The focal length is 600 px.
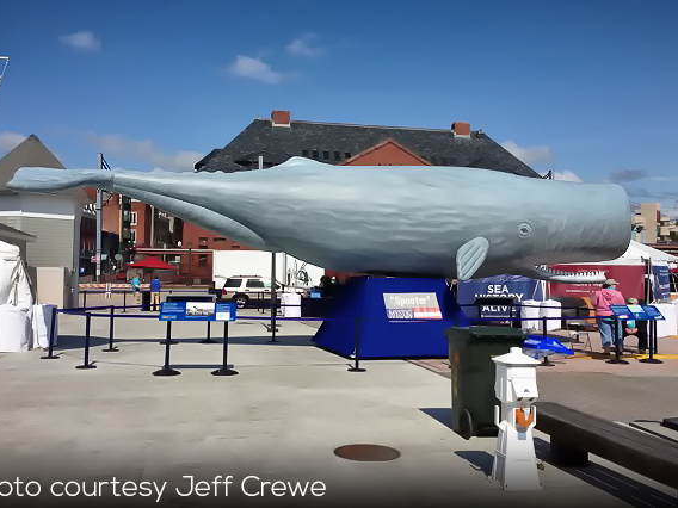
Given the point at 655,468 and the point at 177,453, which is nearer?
the point at 655,468

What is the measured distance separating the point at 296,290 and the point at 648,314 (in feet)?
69.5

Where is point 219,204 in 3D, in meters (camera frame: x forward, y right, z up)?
(10.78, -2.17, 0.90)

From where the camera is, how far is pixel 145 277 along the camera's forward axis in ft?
188

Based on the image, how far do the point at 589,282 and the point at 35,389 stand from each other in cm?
1034

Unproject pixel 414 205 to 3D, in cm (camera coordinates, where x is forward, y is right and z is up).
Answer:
(1099, 140, 89)

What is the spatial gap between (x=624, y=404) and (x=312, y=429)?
452 centimetres

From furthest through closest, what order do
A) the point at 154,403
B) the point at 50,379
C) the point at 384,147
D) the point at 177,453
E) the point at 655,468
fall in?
the point at 384,147 → the point at 50,379 → the point at 154,403 → the point at 177,453 → the point at 655,468

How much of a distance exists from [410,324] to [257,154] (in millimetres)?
32643

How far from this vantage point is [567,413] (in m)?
5.70

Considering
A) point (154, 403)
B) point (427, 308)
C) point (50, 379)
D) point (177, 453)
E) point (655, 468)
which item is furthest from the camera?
point (427, 308)

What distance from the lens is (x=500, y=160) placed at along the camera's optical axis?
50.6 meters

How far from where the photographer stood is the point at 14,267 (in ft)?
42.6

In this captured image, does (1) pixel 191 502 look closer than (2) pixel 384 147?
Yes

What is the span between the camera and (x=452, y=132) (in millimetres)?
54438

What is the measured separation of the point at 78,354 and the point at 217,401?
18.6 ft

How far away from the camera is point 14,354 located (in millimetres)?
12078

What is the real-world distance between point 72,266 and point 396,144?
27894mm

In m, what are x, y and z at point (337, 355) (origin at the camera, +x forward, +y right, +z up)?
(12.31, -0.04, -2.11)

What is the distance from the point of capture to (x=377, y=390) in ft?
29.0

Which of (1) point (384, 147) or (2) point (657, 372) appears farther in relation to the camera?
(1) point (384, 147)

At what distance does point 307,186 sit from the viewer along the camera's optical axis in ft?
35.9

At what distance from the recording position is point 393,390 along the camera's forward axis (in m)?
8.86
